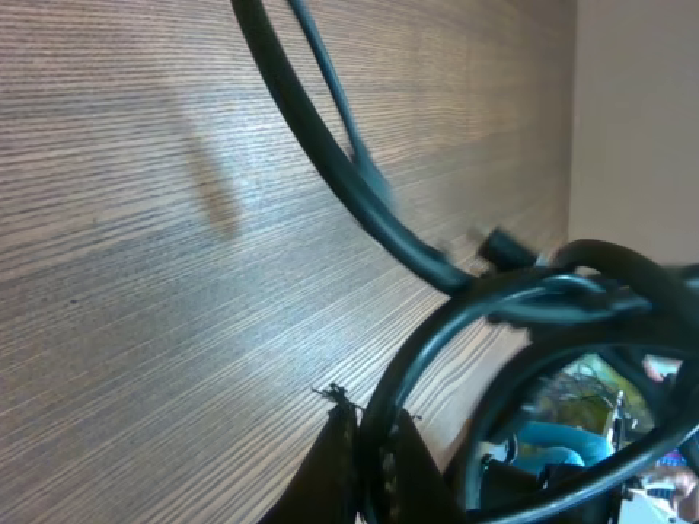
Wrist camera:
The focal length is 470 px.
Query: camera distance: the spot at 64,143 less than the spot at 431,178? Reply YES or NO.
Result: YES
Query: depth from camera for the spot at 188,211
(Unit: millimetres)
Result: 225 mm
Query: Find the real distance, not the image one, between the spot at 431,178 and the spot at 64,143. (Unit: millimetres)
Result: 298 mm
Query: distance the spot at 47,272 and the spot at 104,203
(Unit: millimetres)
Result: 34 mm
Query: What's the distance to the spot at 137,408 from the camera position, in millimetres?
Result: 215 mm
